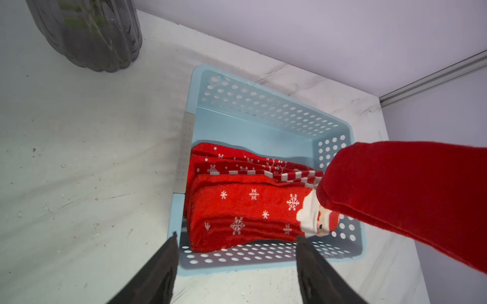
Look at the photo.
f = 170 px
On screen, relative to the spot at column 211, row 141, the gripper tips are lower.
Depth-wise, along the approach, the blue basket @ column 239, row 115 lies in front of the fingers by 0.23 metres.
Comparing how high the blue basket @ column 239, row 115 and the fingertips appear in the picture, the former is higher.
